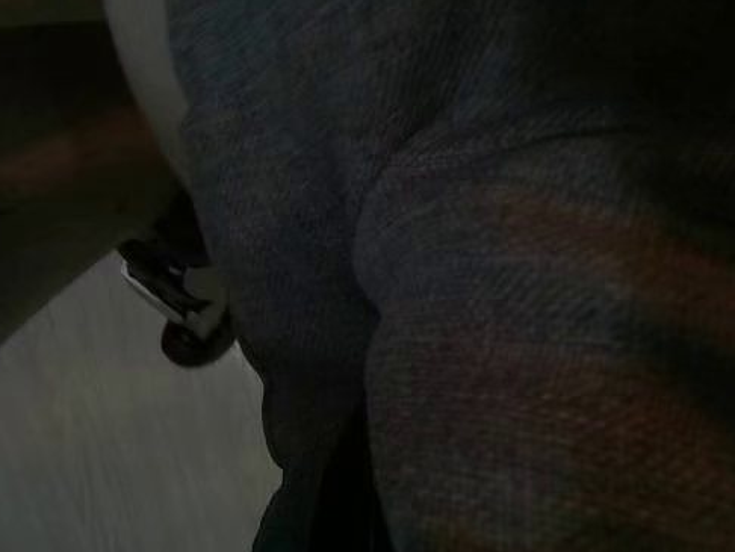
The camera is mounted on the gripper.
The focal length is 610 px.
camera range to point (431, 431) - 6.8 cm
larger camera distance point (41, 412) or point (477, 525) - point (41, 412)
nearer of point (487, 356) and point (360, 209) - point (487, 356)
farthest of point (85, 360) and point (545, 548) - point (85, 360)
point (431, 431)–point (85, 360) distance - 67.5 cm
